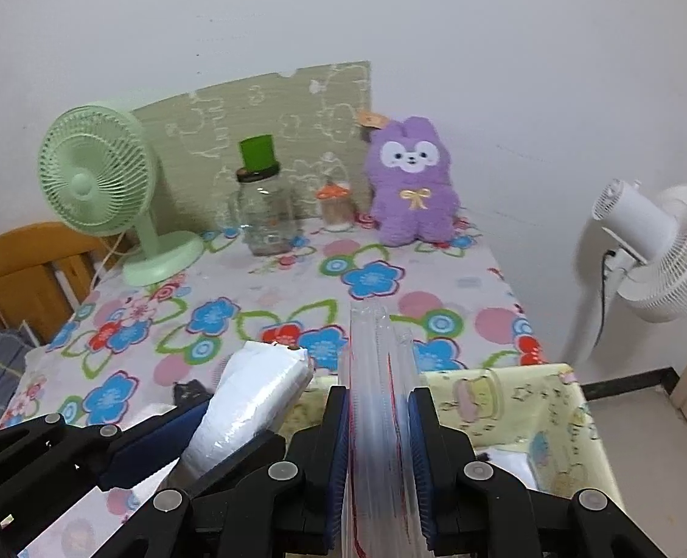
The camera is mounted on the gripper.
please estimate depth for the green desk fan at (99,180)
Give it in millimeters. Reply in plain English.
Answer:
Measured from the camera, the green desk fan at (99,180) is 444 millimeters away.
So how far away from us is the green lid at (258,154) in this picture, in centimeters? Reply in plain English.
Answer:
The distance from the camera to the green lid at (258,154) is 52.4 centimeters.
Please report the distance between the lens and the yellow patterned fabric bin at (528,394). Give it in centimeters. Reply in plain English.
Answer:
From the viewpoint of this photo, the yellow patterned fabric bin at (528,394) is 21.9 centimeters away.
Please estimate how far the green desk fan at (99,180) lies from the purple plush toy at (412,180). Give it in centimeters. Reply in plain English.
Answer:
Measured in 3D, the distance from the green desk fan at (99,180) to the purple plush toy at (412,180) is 46.7 centimeters.
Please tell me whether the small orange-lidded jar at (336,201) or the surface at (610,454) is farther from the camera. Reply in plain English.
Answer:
Comparing the small orange-lidded jar at (336,201) with the surface at (610,454), the object at greater depth is the surface at (610,454).
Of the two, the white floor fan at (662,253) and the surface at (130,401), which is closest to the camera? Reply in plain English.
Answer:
Of the white floor fan at (662,253) and the surface at (130,401), the one in front from the camera's view is the surface at (130,401).
